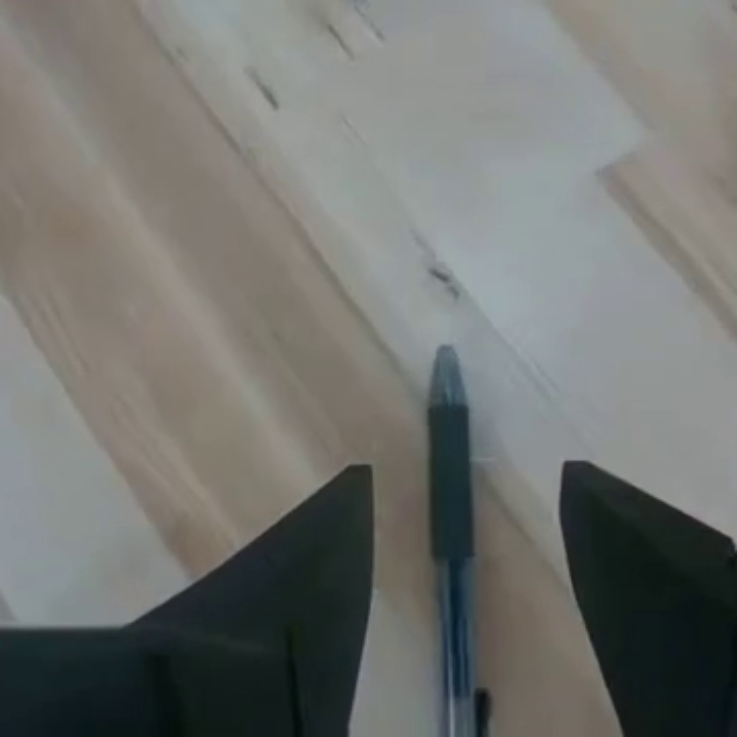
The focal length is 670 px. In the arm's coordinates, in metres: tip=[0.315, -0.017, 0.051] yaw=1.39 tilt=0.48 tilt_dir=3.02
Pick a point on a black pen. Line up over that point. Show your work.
Black pen: at (447, 443)
Going straight down, the gripper lands at: (454, 472)
Gap right in the image ≈ -0.002 m
Gap up in the image ≈ 0.007 m
Image right, in the arm's axes = (cos(yaw), sin(yaw)) = (cos(1.39), sin(1.39)) = (0.180, 0.984)
Image up, in the arm's axes = (-sin(yaw), cos(yaw)) = (-0.984, 0.180)
Move = gap right × image right + gap up × image up = -0.002 × (0.180, 0.984) + 0.007 × (-0.984, 0.180) = (-0.007, -0.001) m
Target = tip + move = (0.315, -0.017) + (-0.007, -0.001) = (0.308, -0.018) m
Distance to move = √((-0.007)² + (-0.001)²) = 0.007 m
Lined up to begin with (within 0.02 m)? 0.007 < 0.02, so yes
